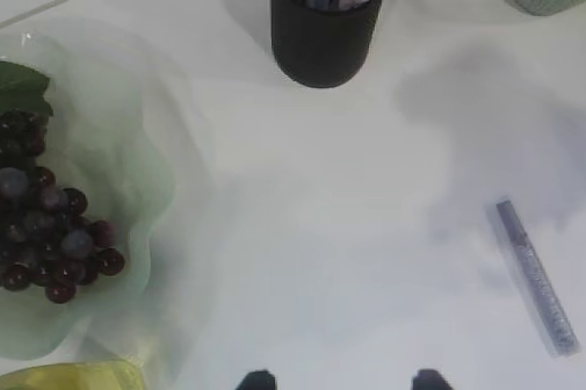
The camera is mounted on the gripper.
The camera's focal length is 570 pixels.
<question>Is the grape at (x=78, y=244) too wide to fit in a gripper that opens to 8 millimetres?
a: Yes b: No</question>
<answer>a</answer>
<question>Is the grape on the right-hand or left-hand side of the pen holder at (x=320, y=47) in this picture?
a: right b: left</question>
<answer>b</answer>
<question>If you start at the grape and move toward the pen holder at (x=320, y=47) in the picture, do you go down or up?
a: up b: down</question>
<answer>a</answer>
